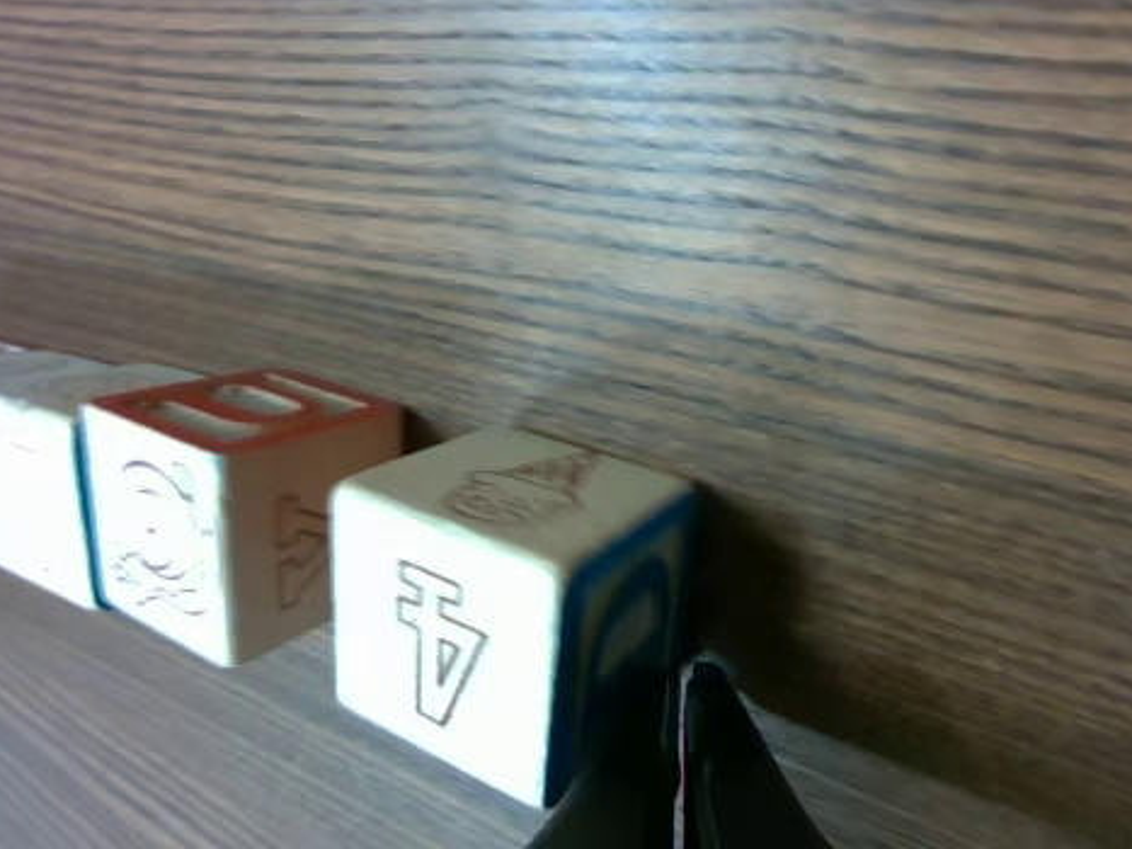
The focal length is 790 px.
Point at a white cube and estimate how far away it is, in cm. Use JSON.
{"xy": [507, 534], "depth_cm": 7.8}
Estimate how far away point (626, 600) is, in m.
0.085
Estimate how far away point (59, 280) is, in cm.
15.4
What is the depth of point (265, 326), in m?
0.129
